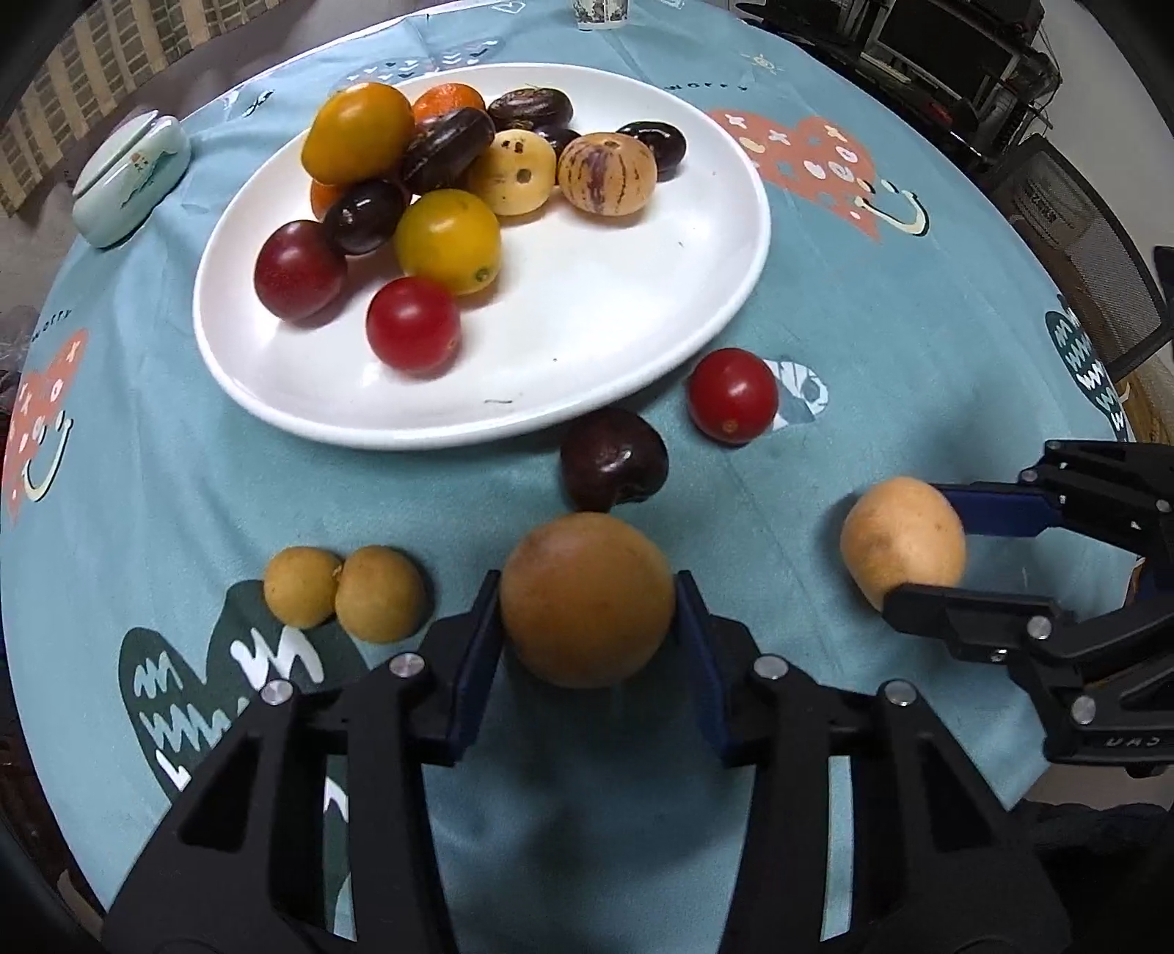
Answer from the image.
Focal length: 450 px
> What is the distance between the camera and the dark fruit at pixel (x=613, y=455)?
1: 2.5 in 2: 4.9 in
2
> What does the large tan round fruit at pixel (x=588, y=597) measure across?
1: 1.7 in 2: 3.6 in 3: 0.8 in 4: 7.7 in
1
> Give the 3D distance separating the white plate at pixel (x=596, y=306) and the teal cloth at pixel (x=588, y=826).
1: 4.7 in 2: 15.0 in 3: 10.2 in 4: 6.9 in
4
